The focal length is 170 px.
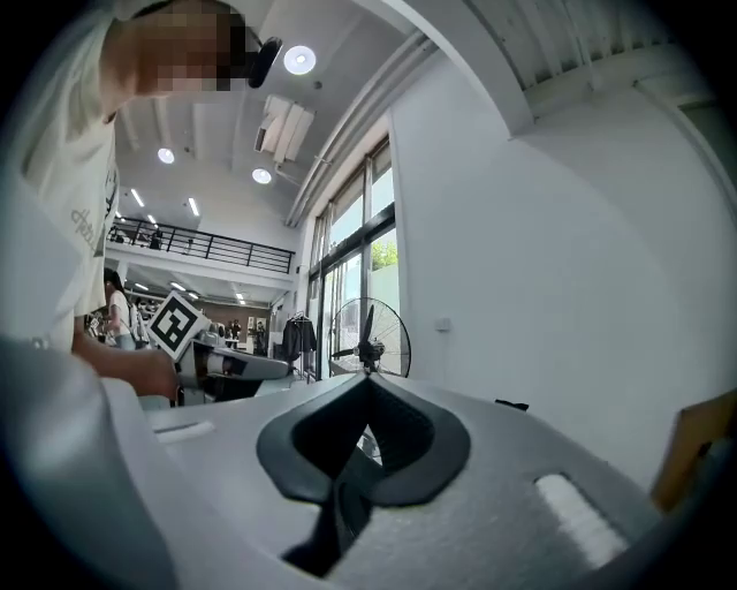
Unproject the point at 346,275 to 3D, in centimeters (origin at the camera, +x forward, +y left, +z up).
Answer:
(290.1, 39.0, 25.2)

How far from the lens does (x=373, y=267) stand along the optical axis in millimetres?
2238

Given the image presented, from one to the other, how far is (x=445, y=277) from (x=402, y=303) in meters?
0.412

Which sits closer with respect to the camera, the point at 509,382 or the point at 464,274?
the point at 509,382

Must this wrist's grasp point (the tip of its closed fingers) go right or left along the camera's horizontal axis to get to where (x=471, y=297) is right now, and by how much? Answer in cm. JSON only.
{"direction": "right", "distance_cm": 59.3}

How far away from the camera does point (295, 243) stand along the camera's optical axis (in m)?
4.681

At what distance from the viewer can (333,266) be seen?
132.02 inches

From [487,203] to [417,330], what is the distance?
94.9cm

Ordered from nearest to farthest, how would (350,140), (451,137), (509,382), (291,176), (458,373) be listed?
1. (509,382)
2. (458,373)
3. (451,137)
4. (350,140)
5. (291,176)

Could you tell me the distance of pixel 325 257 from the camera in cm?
350.0

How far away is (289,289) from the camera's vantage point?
15.050 ft

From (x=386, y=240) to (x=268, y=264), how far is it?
366.0 cm

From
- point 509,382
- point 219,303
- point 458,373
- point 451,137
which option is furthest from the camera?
point 219,303

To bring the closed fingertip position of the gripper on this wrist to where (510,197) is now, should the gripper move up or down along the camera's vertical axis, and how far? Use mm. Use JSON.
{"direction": "up", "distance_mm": 576}

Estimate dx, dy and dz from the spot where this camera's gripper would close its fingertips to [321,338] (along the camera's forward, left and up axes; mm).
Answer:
(3216, 932, -885)

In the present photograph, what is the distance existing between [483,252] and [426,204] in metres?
0.632

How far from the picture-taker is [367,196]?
2.553m

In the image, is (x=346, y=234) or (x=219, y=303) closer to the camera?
(x=346, y=234)

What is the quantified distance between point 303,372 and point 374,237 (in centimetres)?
323.6

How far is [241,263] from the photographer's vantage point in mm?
3931

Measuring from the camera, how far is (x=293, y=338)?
3184 millimetres

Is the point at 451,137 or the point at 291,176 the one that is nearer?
the point at 451,137

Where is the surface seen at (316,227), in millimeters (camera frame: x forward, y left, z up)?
(4352, 1405, 1677)

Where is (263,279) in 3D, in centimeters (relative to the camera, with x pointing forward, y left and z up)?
(422.9, 283.3, 30.7)

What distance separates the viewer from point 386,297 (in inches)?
76.91

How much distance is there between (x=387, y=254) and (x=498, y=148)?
148.4 centimetres

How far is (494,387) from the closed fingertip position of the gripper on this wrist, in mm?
993
